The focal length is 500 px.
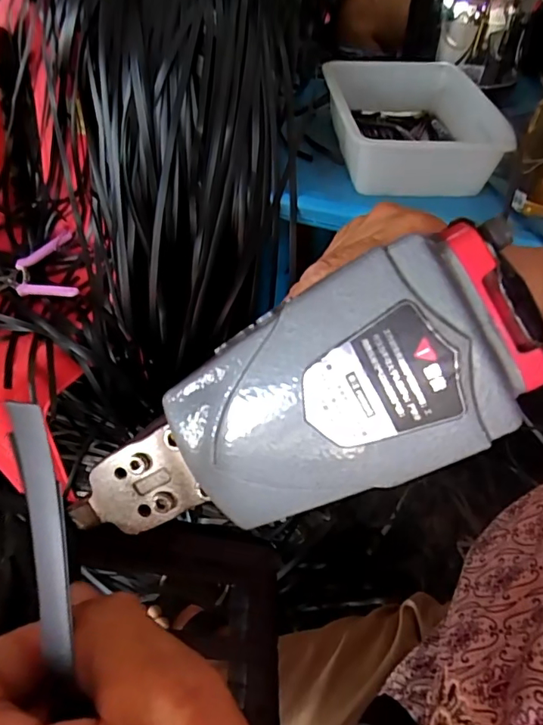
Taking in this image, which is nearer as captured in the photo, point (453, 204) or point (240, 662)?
point (240, 662)

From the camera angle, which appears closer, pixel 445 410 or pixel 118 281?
pixel 445 410

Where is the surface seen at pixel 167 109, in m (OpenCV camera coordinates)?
(-0.120, -0.292, 0.577)

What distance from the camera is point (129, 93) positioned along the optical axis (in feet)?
1.849

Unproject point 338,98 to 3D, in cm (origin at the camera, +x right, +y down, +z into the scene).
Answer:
(8.5, -33.4, 63.3)

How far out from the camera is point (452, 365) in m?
0.122

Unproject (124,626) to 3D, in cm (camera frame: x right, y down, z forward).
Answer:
(-4.0, 7.1, 13.5)

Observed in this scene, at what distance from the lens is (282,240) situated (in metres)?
0.676

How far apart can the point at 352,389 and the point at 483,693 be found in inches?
6.86

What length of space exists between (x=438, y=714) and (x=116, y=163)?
0.609 meters

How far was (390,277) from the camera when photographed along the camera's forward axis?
0.123 m

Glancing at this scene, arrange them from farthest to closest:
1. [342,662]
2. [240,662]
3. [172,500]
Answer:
[342,662], [240,662], [172,500]

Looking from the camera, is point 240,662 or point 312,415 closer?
point 312,415

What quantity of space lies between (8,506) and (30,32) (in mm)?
710

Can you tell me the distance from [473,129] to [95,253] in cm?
56.2

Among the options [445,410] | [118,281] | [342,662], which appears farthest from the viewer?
[118,281]

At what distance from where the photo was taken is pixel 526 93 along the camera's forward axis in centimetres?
88.7

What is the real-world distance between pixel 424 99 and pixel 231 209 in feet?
1.317

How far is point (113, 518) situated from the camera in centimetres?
17.9

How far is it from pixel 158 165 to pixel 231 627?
0.539 metres

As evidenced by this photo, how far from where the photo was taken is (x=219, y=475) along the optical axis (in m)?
0.146

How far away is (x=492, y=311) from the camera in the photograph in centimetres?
12.3

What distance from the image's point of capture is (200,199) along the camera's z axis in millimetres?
640
